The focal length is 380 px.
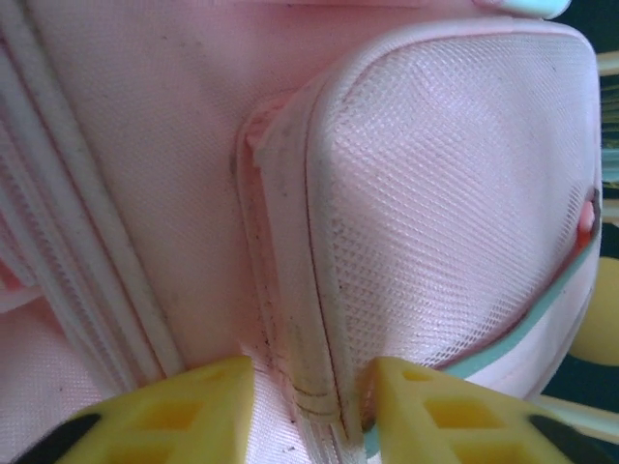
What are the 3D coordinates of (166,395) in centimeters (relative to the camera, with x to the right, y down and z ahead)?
(-2.6, 3.0, 7.1)

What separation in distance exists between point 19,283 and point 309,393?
6.2cm

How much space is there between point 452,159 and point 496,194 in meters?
0.026

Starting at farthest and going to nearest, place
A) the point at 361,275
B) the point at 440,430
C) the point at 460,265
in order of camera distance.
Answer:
the point at 460,265
the point at 361,275
the point at 440,430

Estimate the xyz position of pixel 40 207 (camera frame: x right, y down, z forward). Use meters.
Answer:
(-0.047, -0.005, 0.067)

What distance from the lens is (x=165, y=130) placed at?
7.8cm

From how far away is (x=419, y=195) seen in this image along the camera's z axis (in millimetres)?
89

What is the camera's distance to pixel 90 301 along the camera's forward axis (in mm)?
73

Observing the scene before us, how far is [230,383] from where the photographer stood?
75mm

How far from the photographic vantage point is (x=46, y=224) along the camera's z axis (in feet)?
0.223

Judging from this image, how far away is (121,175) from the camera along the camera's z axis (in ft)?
0.237

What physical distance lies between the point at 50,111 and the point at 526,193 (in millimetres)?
131

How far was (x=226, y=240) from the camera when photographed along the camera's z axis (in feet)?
0.286

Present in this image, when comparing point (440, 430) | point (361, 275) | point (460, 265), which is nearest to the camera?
point (440, 430)

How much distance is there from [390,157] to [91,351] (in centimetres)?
7.3

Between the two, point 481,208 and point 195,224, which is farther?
point 481,208

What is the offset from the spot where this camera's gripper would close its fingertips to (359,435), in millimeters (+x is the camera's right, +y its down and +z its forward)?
(10, 11, -8)

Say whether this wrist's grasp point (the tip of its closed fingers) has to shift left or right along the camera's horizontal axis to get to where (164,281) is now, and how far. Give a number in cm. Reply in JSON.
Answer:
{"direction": "left", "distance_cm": 3.1}

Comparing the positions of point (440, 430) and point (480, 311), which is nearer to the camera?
point (440, 430)

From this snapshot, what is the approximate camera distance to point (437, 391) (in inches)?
2.85

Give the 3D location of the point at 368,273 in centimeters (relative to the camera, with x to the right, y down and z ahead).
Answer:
(1.3, 0.8, 8.2)

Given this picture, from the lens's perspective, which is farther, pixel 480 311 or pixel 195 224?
pixel 480 311

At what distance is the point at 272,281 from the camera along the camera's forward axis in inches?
3.44

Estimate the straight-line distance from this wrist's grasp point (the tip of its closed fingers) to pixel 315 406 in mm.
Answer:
10

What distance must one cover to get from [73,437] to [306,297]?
4.5 cm

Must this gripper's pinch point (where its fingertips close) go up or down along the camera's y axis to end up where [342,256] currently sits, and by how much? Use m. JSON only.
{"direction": "up", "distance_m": 0.030}

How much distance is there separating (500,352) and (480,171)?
0.058 meters
